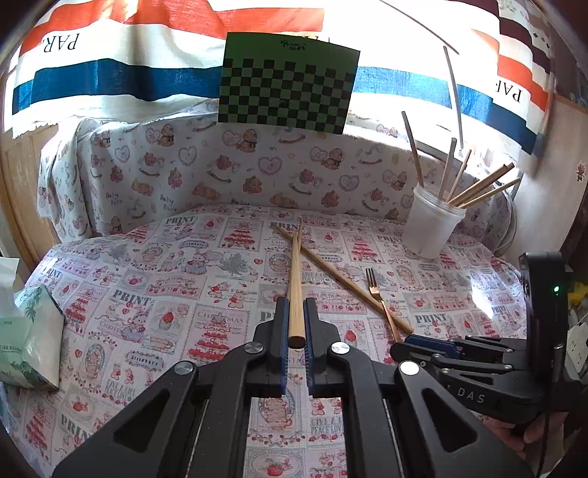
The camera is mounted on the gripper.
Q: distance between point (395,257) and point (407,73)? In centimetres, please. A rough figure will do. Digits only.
38
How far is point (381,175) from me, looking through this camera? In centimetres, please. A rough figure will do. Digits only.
35
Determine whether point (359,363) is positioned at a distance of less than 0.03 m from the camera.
No
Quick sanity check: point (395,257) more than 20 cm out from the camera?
Yes
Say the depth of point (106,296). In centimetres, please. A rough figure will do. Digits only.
19
